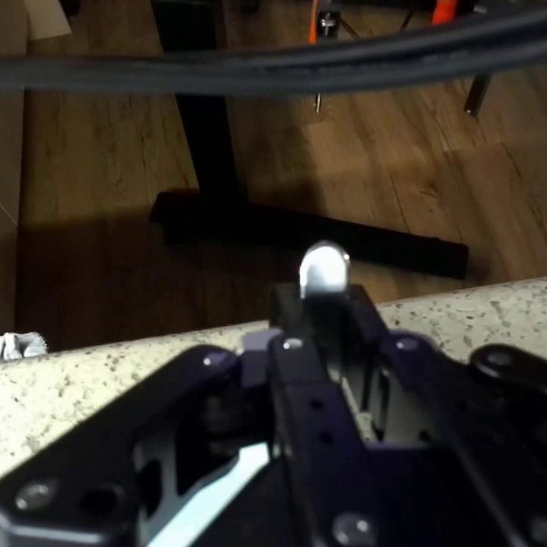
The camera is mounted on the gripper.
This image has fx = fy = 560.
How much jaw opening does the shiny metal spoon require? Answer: 14mm
